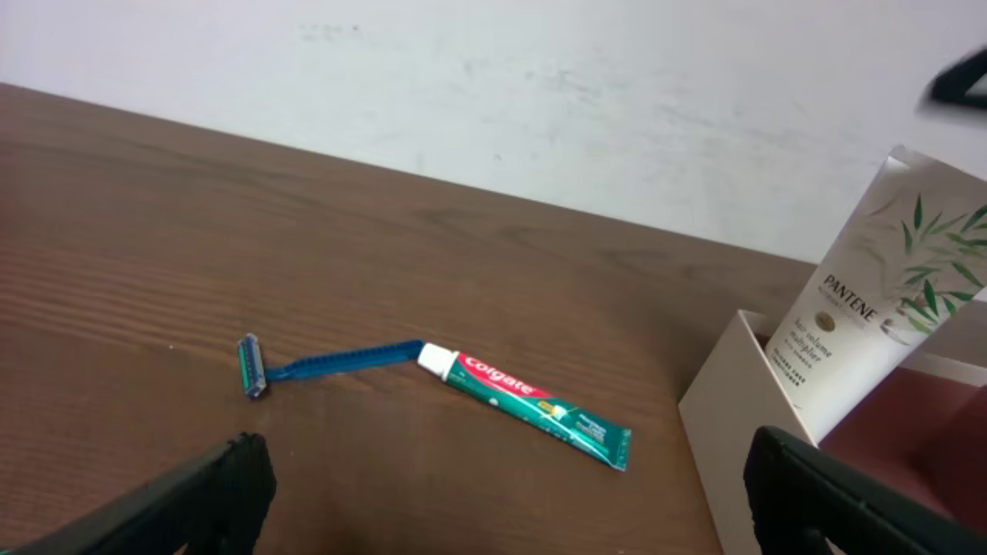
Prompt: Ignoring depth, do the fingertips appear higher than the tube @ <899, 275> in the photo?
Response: no

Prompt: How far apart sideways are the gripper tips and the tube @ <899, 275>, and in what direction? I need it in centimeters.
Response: 18.9 centimeters to the right

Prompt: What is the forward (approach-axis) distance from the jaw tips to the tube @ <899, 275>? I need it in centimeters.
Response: 14.0 centimeters

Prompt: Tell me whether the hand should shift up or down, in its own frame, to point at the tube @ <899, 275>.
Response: down

